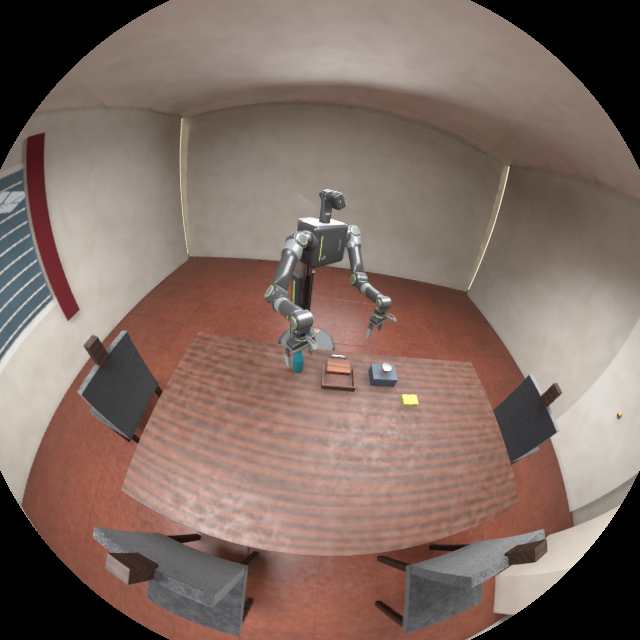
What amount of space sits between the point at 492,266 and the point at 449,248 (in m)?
0.948

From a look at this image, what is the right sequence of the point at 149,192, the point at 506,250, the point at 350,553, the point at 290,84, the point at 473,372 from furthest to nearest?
the point at 506,250 → the point at 149,192 → the point at 290,84 → the point at 473,372 → the point at 350,553

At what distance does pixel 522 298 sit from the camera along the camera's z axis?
89.91 inches

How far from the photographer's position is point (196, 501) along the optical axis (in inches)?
18.76

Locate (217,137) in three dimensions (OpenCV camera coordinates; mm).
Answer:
(-1766, -3145, 2409)

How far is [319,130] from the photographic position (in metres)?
2.412

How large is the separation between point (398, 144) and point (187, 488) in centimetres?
432.1

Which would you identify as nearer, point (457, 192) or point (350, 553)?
point (350, 553)

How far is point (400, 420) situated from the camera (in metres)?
0.859

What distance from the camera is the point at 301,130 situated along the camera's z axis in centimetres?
241.9

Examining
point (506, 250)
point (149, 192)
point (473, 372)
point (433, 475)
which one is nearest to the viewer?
point (433, 475)

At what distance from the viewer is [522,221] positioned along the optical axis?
2.119 metres

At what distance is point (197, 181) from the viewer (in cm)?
290.2

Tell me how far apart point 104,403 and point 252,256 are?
3.657 metres

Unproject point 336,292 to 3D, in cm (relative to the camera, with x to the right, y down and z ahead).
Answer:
(24.9, -41.5, 319.0)

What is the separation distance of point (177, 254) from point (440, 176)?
5001 millimetres

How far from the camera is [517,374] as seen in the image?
211.1 centimetres

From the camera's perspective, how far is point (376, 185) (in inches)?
115.71

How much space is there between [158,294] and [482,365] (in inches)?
191.76

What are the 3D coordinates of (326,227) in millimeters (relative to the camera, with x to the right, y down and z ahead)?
(37, -533, 1150)

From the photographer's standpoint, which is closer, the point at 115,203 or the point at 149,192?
the point at 115,203

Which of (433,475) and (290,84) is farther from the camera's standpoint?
(290,84)

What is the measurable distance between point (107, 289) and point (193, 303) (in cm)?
133.9
